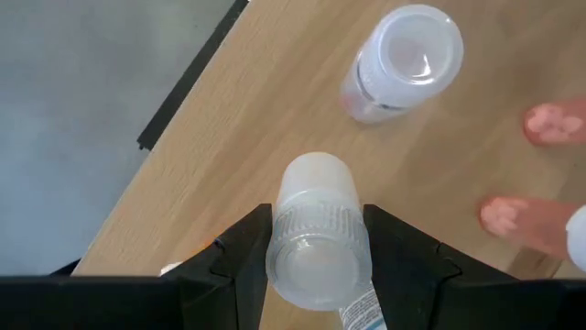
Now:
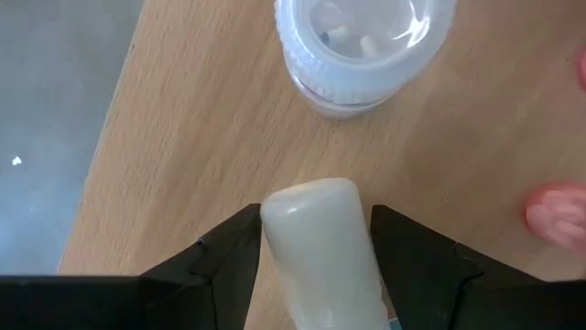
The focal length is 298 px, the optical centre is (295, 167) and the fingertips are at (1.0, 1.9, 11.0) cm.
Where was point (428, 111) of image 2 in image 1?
[425, 131]
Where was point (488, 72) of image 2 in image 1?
[467, 114]
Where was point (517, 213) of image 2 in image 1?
[474, 212]
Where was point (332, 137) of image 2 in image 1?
[357, 136]
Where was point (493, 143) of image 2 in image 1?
[462, 162]
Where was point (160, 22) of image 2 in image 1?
[250, 30]
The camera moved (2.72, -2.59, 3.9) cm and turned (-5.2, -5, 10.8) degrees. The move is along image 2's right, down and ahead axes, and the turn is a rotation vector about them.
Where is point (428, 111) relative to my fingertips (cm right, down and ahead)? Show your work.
In image 1: (425, 131)
Lens distortion: small
Corrected for the turn = (425, 131) rotated by (5.2, 5, -10.8) degrees = (448, 73)
Disparity in y = 73 − 111 = -38 px
Pixels from centre = 73 − 167 = -94 px
Depth = (focal length × move down − pixels from centre × move ahead) / disparity = (298 × (-2.59) − (-94) × 3.9) / (-38) = (-771.82 − (-366.6)) / (-38) = -405.22 / (-38) = 10.7 cm
Right of the camera = (x − centre x) × depth / focal length = (428 − 295) × 10.7 / 298 = 4.8 cm
Down from the camera = (y − centre y) × depth / focal length = (111 − 167) × 10.7 / 298 = -2.0 cm
From the fingertips = (right, down, depth) − fingertips = (4.8, -2.0, 10.7) − (1.0, 1.9, 11.0) = (3.8, -3.9, -0.3) cm
Would closing now pinch that exact spot? no
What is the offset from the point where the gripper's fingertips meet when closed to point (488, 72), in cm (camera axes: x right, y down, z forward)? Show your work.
In image 1: (467, 114)
Lens distortion: small
Corrected for the turn = (467, 114) rotated by (5.2, 5, -10.8) degrees = (492, 45)
Disparity in y = 45 − 72 = -27 px
Pixels from centre = 45 − 167 = -122 px
Depth = (focal length × move down − pixels from centre × move ahead) / disparity = (298 × (-2.59) − (-122) × 3.9) / (-27) = (-771.82 − (-475.8)) / (-27) = -296.02 / (-27) = 11.0 cm
Right of the camera = (x − centre x) × depth / focal length = (488 − 295) × 11.0 / 298 = 7.1 cm
Down from the camera = (y − centre y) × depth / focal length = (72 − 167) × 11.0 / 298 = -3.5 cm
From the fingertips = (right, down, depth) − fingertips = (7.1, -3.5, 11.0) − (1.0, 1.9, 11.0) = (6.1, -5.4, 0.0) cm
Would closing now pinch that exact spot? no
